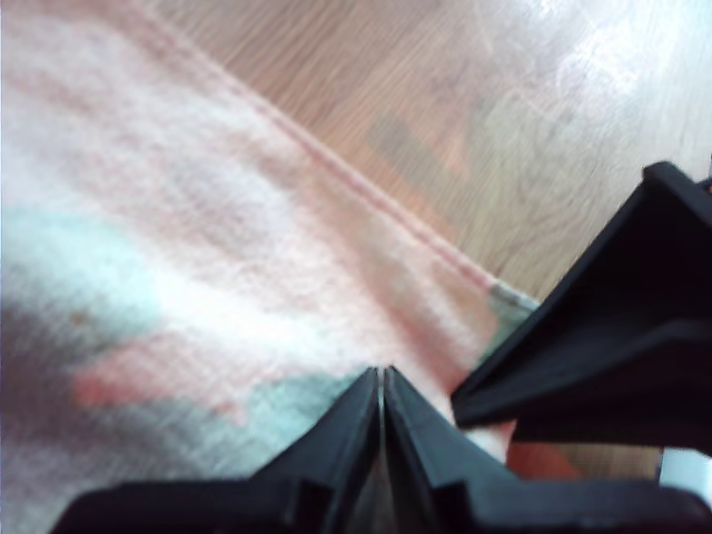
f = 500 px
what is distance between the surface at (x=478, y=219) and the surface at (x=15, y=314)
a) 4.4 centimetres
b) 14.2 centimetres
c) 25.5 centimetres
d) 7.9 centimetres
b
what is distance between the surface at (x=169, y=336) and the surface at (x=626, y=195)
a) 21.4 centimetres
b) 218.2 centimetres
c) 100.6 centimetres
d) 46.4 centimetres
a
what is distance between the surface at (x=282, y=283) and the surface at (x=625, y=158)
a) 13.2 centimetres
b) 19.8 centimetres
b
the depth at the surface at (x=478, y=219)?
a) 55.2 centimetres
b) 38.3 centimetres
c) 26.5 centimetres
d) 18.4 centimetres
d
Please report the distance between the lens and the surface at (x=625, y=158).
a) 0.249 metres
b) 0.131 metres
a
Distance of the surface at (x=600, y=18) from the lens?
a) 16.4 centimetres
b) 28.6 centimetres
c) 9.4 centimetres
b
